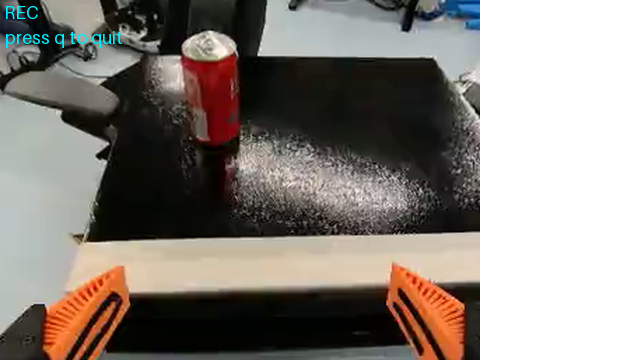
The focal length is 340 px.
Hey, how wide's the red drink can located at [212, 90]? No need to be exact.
5 cm.
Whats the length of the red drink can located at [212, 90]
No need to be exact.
12 cm.
